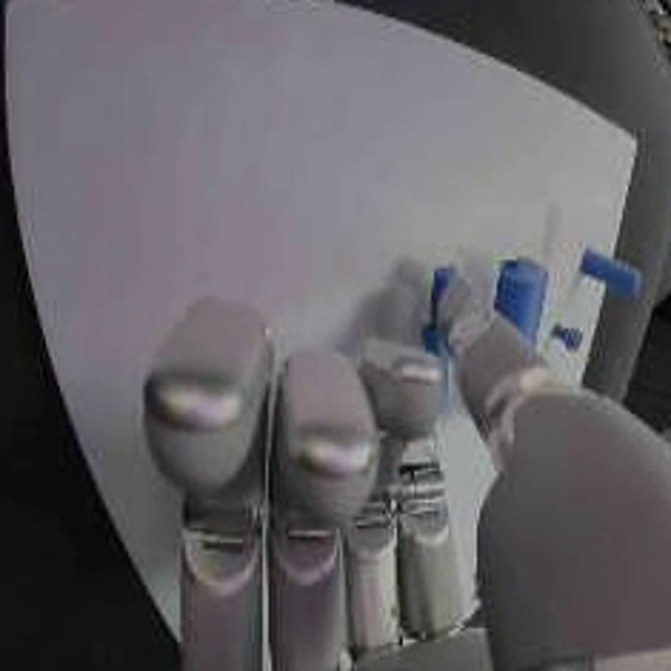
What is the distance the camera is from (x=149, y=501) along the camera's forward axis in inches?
4.61

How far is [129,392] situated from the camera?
0.106 metres

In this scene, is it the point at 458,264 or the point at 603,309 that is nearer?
the point at 458,264

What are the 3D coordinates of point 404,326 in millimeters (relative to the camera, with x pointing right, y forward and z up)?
(29, 164, 3)

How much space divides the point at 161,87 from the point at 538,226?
197 mm

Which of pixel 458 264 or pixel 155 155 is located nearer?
pixel 155 155

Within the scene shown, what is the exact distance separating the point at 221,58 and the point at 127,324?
0.059m

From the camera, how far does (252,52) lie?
9.9 centimetres

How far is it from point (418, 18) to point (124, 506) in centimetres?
16.1

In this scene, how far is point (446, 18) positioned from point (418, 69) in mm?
23

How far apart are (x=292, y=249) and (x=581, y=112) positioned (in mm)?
201

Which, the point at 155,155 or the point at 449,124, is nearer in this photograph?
the point at 155,155

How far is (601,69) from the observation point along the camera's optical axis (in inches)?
7.82

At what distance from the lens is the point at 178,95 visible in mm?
93

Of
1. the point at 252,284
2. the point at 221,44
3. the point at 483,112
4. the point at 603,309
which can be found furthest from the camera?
the point at 603,309

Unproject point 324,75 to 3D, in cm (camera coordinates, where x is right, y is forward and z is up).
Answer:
(-0.7, 11.2, 6.3)

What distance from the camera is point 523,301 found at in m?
0.154

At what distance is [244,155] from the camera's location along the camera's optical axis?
4.23 inches

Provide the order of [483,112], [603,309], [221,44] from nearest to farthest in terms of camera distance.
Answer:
1. [221,44]
2. [483,112]
3. [603,309]

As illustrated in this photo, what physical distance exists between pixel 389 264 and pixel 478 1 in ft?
0.315

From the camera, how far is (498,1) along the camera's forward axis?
0.137 meters

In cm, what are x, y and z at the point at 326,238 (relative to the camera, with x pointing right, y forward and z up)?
(-0.3, 13.1, 2.6)

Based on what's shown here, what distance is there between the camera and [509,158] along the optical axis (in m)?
0.171
